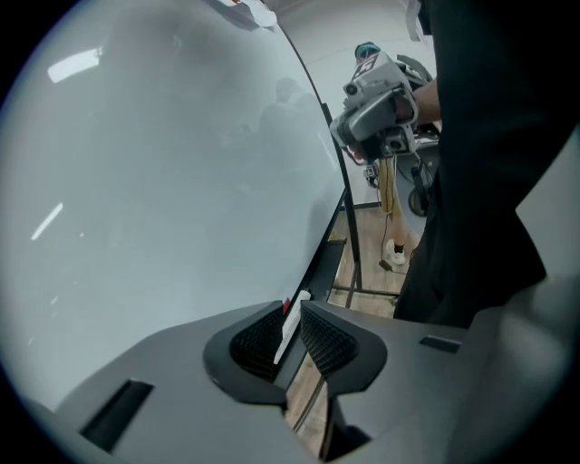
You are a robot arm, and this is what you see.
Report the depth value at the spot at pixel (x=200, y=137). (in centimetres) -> about 9.1 cm
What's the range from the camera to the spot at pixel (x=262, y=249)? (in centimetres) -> about 14.9 cm
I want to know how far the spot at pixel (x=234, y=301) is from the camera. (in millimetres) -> about 114 mm
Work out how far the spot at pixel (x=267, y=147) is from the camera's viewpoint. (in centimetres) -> about 16.1 cm
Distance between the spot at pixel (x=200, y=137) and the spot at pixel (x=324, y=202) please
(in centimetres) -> about 26.9 cm
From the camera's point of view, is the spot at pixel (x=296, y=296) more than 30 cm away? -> no
